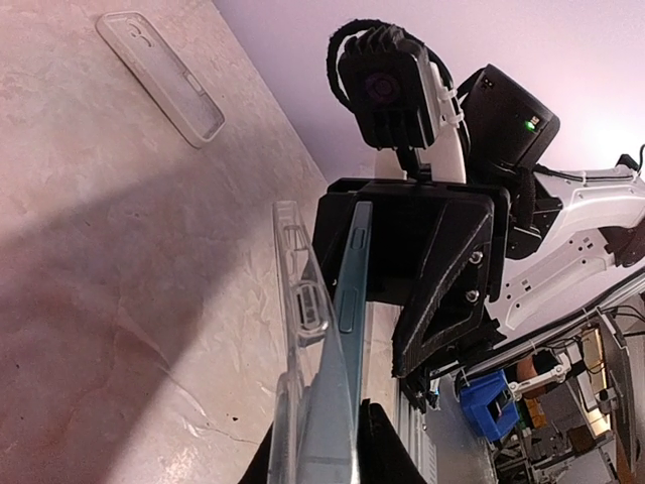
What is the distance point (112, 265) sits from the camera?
0.511 feet

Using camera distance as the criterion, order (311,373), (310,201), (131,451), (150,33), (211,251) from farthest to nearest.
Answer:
(310,201)
(150,33)
(211,251)
(131,451)
(311,373)

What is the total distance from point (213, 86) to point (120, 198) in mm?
245

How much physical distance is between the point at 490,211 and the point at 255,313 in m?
0.17

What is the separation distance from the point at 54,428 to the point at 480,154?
271 mm

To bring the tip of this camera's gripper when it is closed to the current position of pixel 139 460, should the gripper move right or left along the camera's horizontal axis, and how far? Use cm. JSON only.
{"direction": "left", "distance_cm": 7.8}

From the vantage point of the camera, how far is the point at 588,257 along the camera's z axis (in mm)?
436

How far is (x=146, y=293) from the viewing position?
0.17 m

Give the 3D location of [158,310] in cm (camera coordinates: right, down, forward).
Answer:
(-8.6, 3.5, 17.1)

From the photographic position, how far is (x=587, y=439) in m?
2.50

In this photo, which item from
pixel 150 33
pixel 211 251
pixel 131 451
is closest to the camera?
pixel 131 451

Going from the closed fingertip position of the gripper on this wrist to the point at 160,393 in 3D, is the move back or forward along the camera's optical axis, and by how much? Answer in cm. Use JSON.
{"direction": "forward", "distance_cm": 5.2}

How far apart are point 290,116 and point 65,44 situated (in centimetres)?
50.9

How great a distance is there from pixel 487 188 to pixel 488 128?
0.235 ft

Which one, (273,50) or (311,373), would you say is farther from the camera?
(273,50)

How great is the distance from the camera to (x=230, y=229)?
0.893 feet

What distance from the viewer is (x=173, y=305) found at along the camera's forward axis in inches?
7.19

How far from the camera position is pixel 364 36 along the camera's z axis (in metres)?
0.13

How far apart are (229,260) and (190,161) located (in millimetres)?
85

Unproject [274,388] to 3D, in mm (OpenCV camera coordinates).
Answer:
(-33, 97, 223)

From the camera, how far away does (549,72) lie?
1.738 feet

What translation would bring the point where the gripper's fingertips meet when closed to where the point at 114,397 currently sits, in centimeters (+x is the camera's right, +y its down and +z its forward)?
(-9.0, 1.5, 2.9)

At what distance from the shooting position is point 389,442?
7.0cm

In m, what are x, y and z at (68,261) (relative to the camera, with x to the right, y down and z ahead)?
(-0.115, 0.009, 0.132)

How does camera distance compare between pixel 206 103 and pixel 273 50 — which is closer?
pixel 206 103

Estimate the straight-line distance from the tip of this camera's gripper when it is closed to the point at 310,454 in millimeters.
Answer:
54

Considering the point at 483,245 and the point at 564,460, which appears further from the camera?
the point at 564,460
